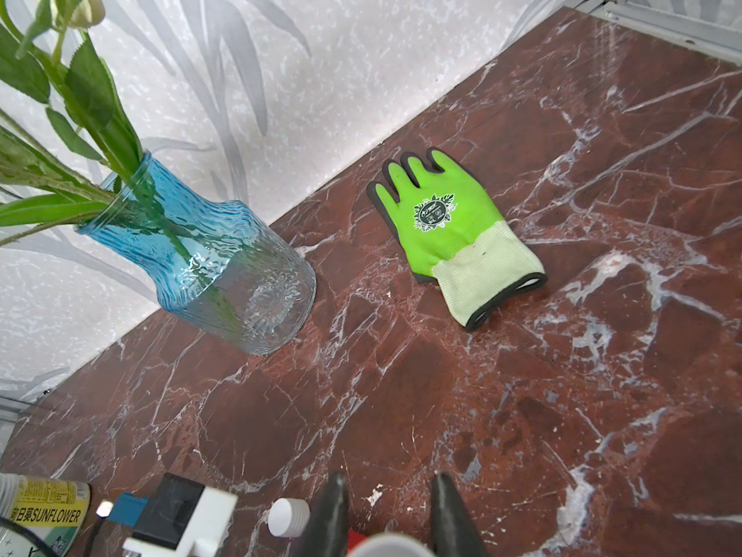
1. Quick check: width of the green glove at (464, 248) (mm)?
Around 94 mm across.
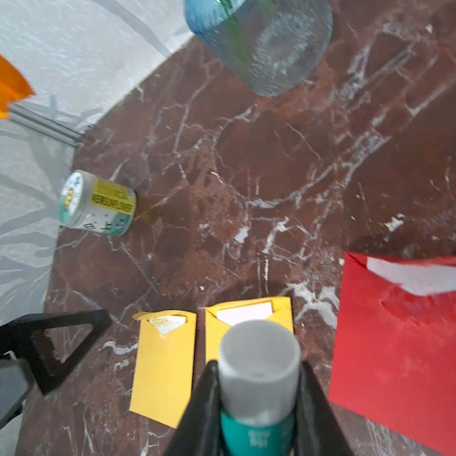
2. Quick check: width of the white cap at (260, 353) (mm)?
Around 21 mm across.
